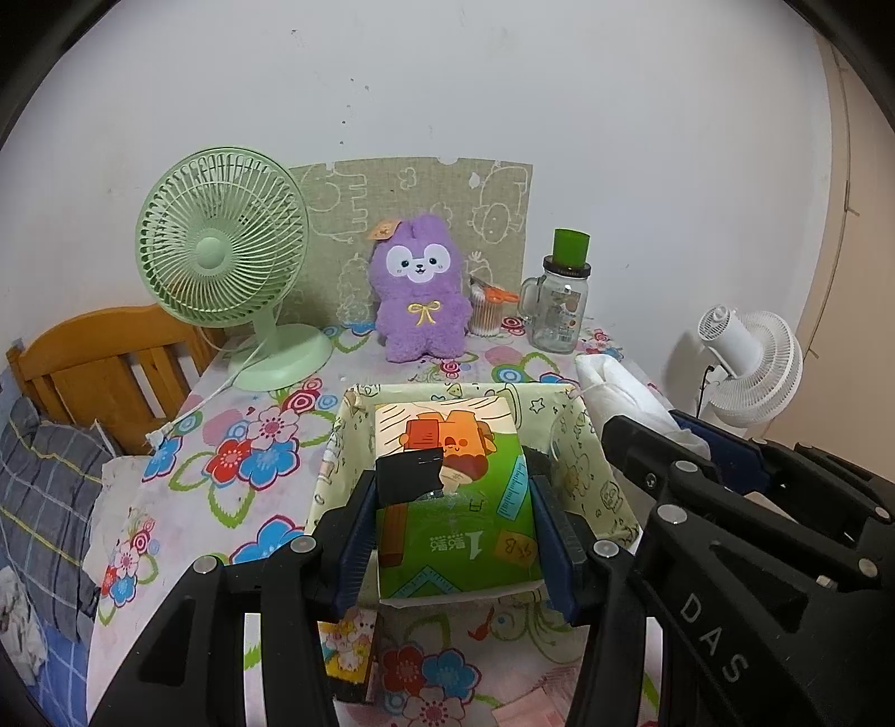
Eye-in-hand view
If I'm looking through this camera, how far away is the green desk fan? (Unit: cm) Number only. 25.8
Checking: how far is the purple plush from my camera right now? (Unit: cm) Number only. 45.7
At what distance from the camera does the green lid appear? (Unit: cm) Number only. 42.7
